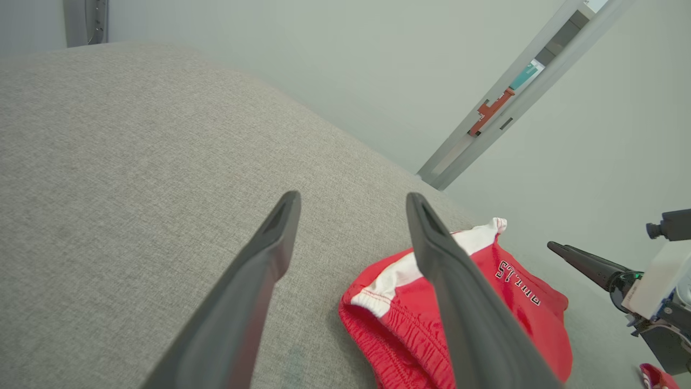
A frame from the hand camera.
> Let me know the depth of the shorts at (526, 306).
About 27.8 centimetres
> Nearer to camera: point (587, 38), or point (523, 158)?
Point (587, 38)
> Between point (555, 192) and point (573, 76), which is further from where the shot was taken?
Point (555, 192)
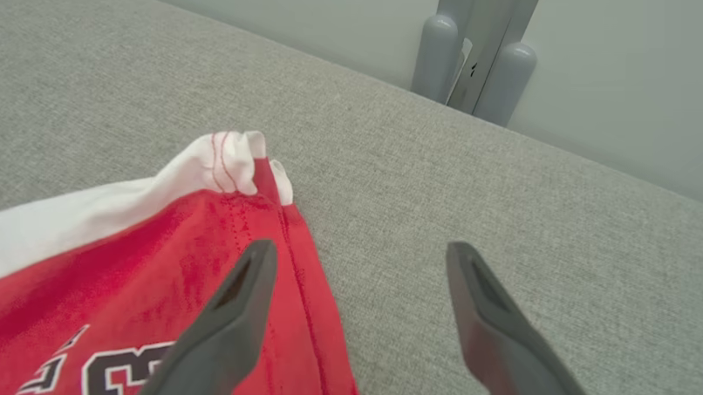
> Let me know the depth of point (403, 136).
About 21.9 centimetres
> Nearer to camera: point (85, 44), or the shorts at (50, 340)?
The shorts at (50, 340)
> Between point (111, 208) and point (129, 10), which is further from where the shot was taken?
Point (129, 10)
